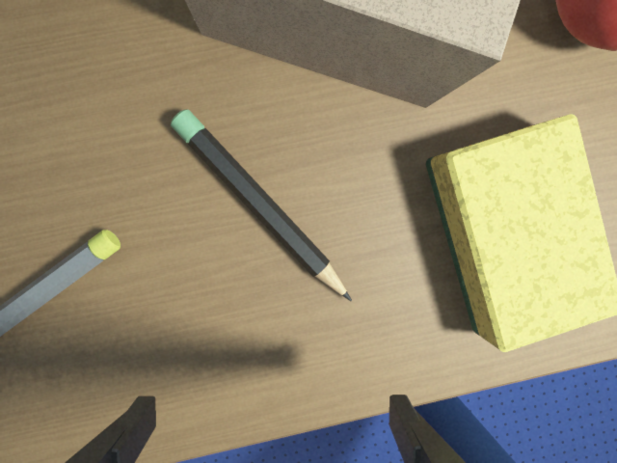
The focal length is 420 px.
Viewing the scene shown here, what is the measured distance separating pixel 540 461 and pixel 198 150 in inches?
40.17

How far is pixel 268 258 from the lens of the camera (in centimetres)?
19.8

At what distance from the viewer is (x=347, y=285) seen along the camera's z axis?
7.93 inches

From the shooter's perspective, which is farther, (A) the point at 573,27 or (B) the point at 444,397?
(B) the point at 444,397

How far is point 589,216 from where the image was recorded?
0.580 ft

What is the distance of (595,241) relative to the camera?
178mm

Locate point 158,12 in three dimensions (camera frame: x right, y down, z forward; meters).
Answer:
(-0.067, -0.097, 0.186)

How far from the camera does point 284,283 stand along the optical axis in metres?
0.20

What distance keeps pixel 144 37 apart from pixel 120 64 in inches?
0.62

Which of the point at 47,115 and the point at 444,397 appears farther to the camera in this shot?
the point at 444,397

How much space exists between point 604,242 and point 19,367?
26.7cm

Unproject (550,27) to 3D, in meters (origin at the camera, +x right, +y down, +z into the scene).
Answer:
(0.114, -0.096, 0.198)

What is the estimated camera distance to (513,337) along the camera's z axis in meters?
0.18

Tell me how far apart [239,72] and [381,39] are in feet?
0.25

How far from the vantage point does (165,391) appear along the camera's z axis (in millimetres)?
200

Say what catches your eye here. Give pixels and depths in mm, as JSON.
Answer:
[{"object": "sponge", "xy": [525, 233], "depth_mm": 176}, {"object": "pencil", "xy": [255, 199], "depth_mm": 185}]

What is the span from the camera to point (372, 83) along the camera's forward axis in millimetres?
184
